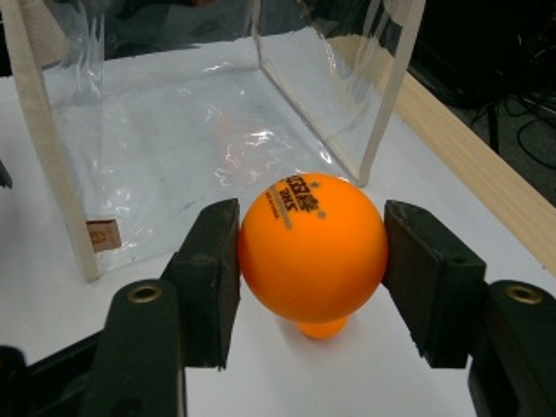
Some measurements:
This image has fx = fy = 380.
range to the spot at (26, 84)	17 cm.
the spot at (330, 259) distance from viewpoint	7 cm.
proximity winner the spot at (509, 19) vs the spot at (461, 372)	The spot at (461, 372).
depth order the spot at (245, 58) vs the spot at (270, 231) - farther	The spot at (245, 58).
